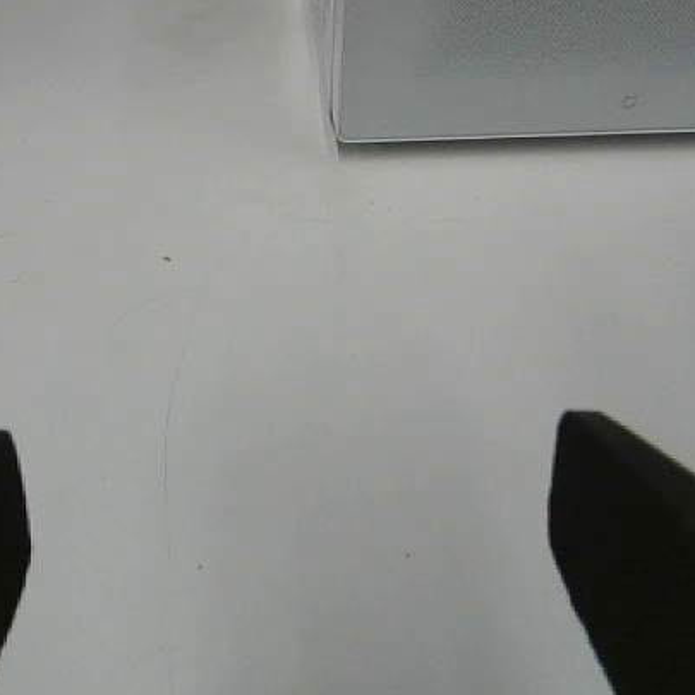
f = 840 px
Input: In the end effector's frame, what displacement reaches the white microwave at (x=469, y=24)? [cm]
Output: 10 right; 4 up; 38 forward
